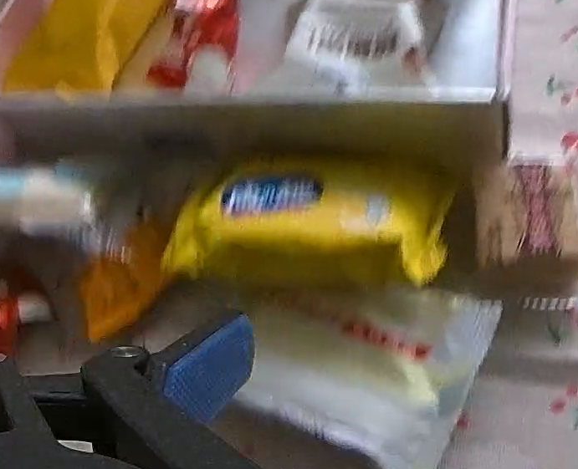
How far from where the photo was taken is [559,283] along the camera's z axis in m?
0.186

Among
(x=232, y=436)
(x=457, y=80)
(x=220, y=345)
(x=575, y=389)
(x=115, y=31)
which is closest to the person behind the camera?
(x=220, y=345)

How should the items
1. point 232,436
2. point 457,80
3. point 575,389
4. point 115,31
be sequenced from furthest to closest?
point 115,31, point 457,80, point 232,436, point 575,389

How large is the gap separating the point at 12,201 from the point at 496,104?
184 mm

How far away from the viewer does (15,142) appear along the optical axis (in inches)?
10.80

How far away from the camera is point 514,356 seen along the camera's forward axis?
189mm

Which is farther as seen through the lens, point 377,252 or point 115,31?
point 115,31

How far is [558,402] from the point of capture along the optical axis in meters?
0.178

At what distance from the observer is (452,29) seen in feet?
0.823

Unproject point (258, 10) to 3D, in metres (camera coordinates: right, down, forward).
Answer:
(-0.018, -0.108, 0.292)

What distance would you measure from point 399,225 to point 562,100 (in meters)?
0.096

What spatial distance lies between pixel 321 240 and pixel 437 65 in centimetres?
10.6

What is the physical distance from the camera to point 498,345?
7.59 inches

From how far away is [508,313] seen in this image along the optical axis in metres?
0.195

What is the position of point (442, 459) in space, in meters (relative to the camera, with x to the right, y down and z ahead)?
(0.044, 0.070, 0.180)

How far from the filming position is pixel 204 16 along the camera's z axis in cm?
24.9

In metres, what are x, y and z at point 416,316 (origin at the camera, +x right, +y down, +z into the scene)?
(0.039, 0.026, 0.191)

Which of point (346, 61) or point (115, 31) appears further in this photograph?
point (115, 31)

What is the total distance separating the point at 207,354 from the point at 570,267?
0.123 metres

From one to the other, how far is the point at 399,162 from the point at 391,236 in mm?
43

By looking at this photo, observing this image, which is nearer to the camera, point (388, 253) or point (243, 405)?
point (388, 253)

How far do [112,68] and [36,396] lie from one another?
0.702 ft

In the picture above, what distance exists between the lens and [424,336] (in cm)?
18.8
